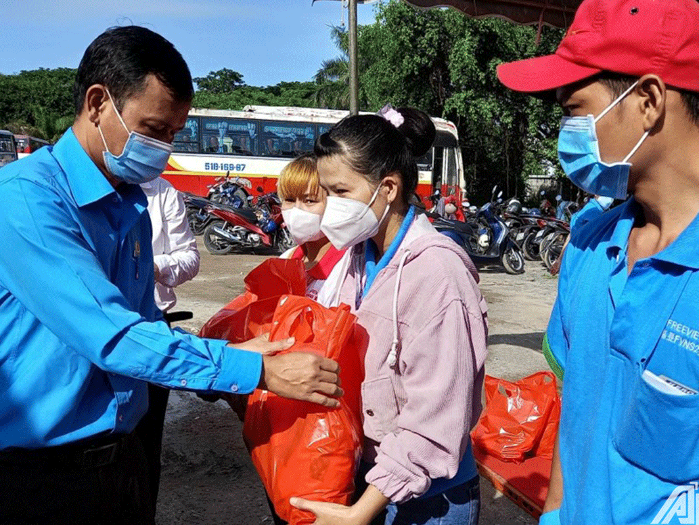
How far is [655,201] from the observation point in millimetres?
1199

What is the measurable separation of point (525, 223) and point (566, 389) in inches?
462

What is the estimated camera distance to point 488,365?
5.78 metres

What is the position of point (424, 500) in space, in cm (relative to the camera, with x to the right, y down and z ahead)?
(18, 57, 169)

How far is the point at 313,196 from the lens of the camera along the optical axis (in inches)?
108

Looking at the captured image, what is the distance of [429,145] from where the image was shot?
2352 millimetres

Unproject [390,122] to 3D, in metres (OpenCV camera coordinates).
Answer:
(0.11, -0.38, 1.93)

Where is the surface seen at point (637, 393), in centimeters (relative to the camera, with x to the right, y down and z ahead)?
(45, 21, 110)

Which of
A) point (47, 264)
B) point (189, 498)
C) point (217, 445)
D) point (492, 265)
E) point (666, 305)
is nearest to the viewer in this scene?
point (666, 305)

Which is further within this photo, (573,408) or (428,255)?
(428,255)

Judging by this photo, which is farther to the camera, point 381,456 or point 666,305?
point 381,456

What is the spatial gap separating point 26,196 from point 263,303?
713 mm

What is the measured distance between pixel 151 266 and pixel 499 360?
4.38 m

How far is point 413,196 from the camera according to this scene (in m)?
1.97

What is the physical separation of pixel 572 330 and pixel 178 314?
219 centimetres

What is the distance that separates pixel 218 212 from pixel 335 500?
1083cm

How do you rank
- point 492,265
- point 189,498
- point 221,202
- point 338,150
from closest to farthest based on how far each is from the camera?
point 338,150 < point 189,498 < point 492,265 < point 221,202

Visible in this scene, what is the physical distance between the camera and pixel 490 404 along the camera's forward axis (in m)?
4.04

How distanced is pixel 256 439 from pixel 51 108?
5390cm

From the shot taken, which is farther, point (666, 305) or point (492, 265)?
point (492, 265)

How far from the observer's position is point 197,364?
1606 mm

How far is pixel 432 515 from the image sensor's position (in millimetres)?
1691

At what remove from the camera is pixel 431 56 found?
2008cm
